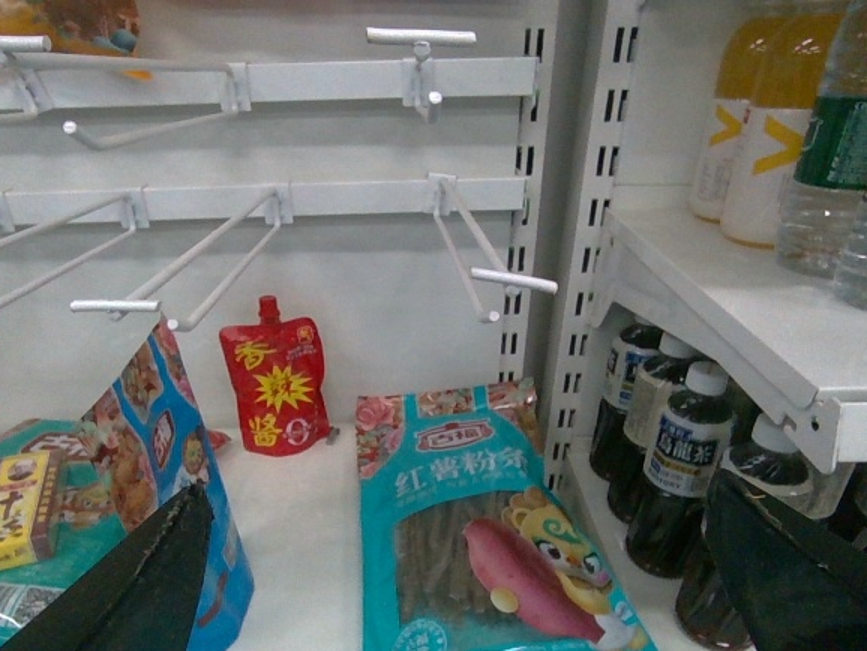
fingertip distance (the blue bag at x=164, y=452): 0.34 m
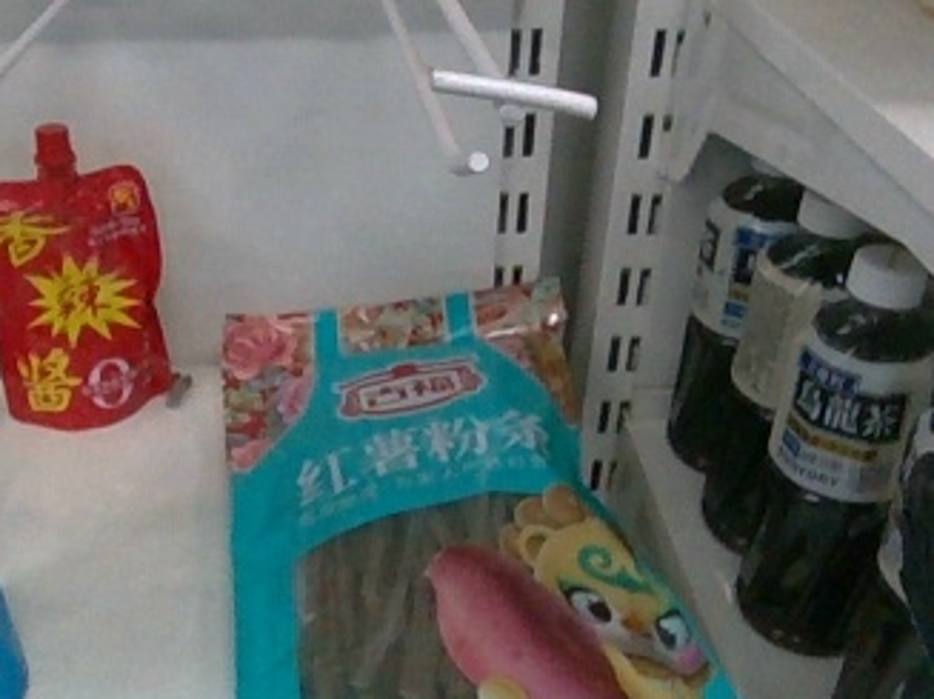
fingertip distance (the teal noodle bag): 0.37 m
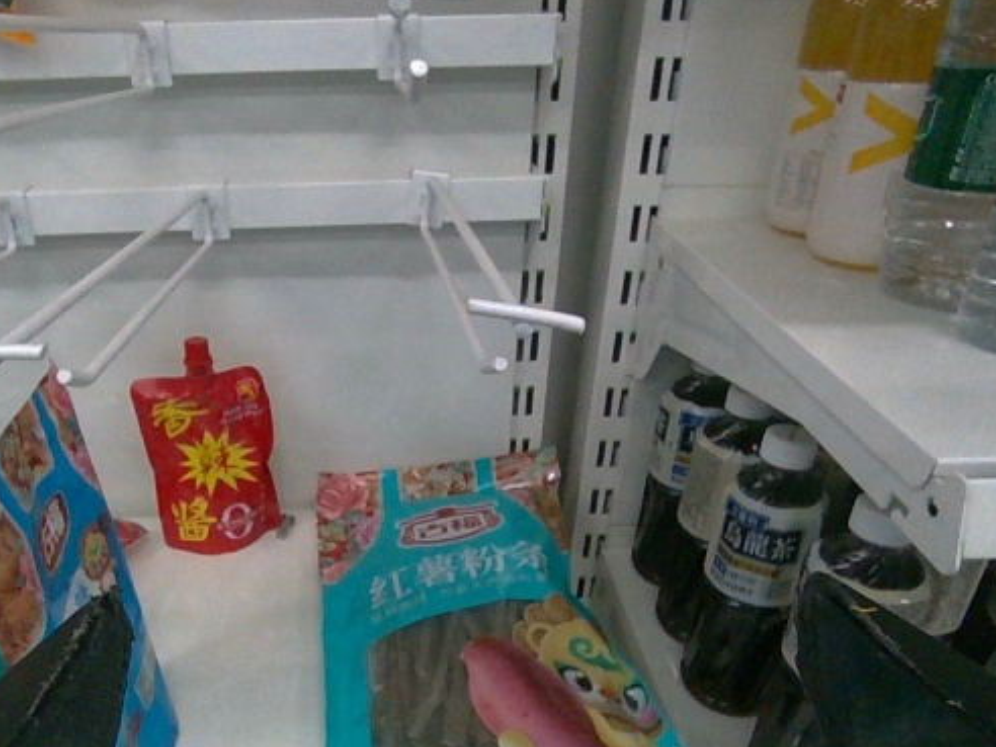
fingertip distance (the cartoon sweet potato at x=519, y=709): 0.37 m
